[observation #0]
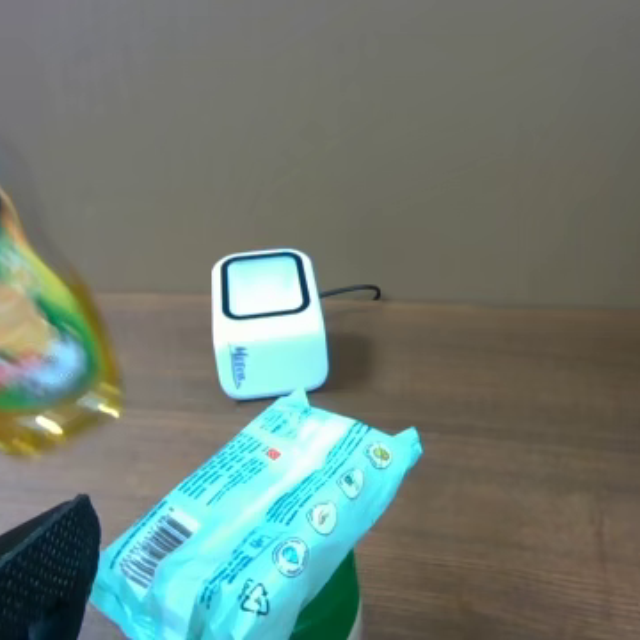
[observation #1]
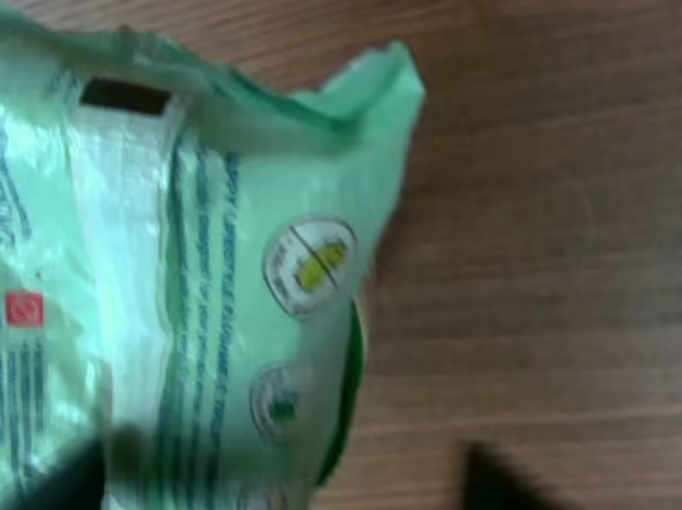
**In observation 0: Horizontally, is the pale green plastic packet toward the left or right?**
left

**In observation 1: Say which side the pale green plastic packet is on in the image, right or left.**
left

